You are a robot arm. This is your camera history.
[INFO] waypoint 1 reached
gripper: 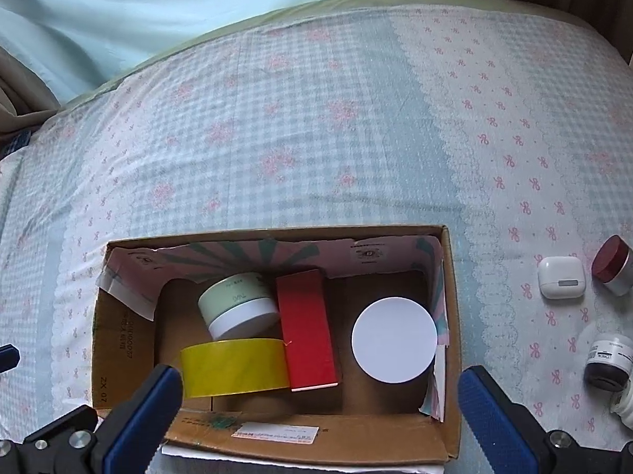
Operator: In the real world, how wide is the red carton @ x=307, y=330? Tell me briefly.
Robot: Somewhere near 4.2 cm.
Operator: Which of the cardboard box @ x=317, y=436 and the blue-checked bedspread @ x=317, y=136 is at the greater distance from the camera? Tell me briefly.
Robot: The blue-checked bedspread is further away.
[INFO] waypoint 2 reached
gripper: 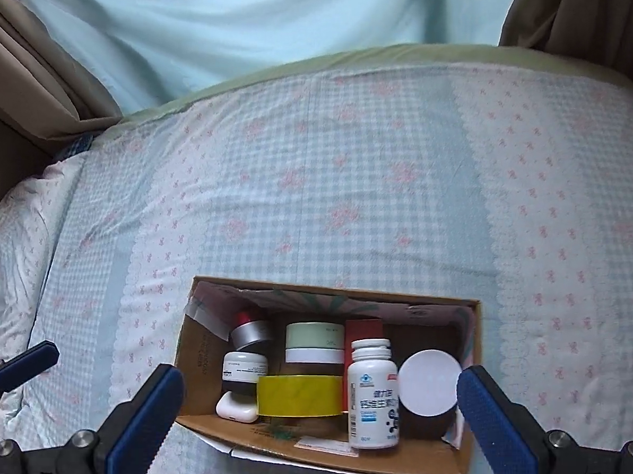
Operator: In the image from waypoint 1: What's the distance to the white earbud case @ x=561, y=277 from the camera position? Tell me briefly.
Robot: Maybe 26.1 cm.
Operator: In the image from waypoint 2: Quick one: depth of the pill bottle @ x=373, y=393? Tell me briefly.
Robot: 28.4 cm, roughly.
